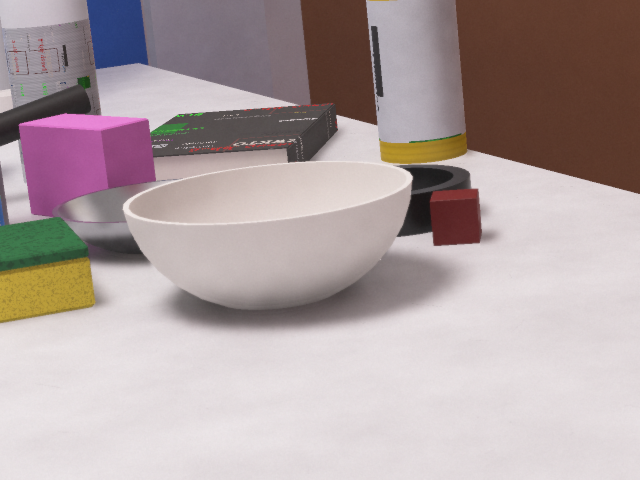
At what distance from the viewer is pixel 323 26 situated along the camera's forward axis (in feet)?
6.58

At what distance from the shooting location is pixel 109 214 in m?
1.03

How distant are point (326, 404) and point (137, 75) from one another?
122.6 cm

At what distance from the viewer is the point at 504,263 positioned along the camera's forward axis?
86.6cm

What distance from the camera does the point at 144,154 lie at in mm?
1074

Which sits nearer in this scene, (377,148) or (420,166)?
(420,166)

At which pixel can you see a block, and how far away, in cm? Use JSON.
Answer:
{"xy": [455, 217], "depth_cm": 91.3}

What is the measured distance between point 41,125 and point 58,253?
0.26m

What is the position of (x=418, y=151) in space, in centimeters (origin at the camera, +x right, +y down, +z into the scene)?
(7.0, -6.3, 116.3)

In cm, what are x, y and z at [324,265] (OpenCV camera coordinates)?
(0.2, 1.2, 79.1)

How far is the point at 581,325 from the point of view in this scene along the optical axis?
74.3 cm

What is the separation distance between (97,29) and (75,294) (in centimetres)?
113.5

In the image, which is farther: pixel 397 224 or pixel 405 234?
pixel 405 234

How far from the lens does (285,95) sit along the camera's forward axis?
4.52 meters

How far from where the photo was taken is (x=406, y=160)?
3.830ft

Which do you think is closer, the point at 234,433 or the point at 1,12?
the point at 234,433

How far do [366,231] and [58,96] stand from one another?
0.45 m

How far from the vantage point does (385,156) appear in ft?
3.88
